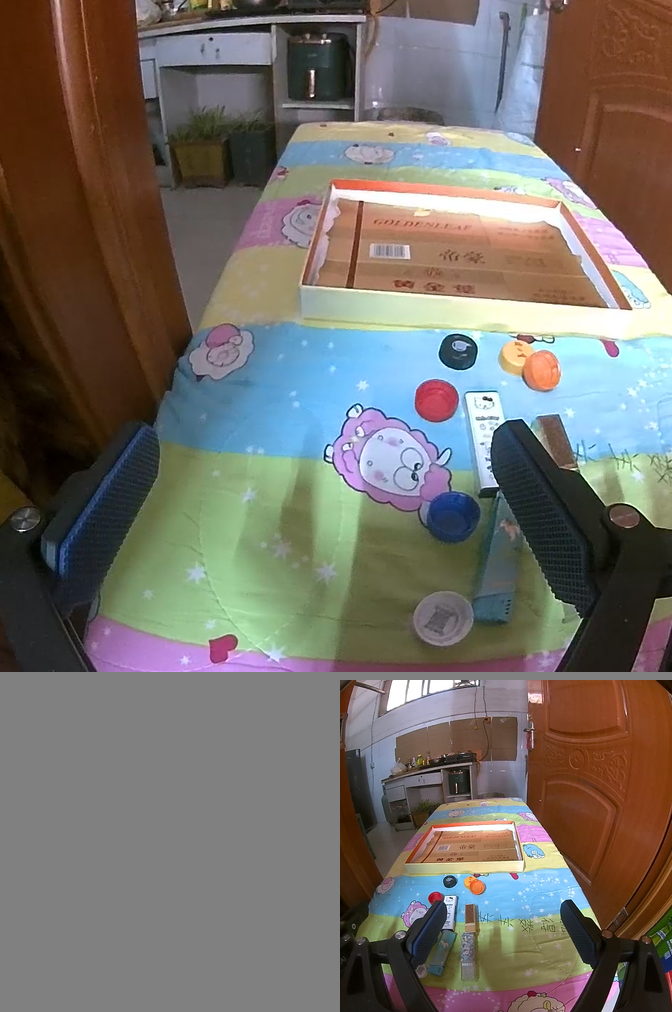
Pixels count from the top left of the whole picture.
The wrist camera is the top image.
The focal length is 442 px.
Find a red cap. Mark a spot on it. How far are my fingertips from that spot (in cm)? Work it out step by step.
Where the fingertips would meet: pixel (328, 417), depth: about 13.1 cm
Red cap: pixel (436, 400), depth: about 29.5 cm
Forward = object depth - fingertip depth = 29.5 - 13.1 = 16.4 cm
Right of the fingertips: about 7.5 cm
Down from the fingertips: about 3.4 cm
Straight-line distance = sqrt(forward^2 + right^2 + down^2) = sqrt(16.4^2 + 7.5^2 + 3.4^2) = 18.4 cm
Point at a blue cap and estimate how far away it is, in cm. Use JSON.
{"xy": [452, 515], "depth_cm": 22.5}
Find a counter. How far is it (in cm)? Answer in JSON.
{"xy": [265, 535], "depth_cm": 22.5}
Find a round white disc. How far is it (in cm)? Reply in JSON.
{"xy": [444, 618], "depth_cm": 18.2}
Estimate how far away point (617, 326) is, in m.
0.34
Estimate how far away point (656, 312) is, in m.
0.38
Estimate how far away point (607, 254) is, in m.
0.47
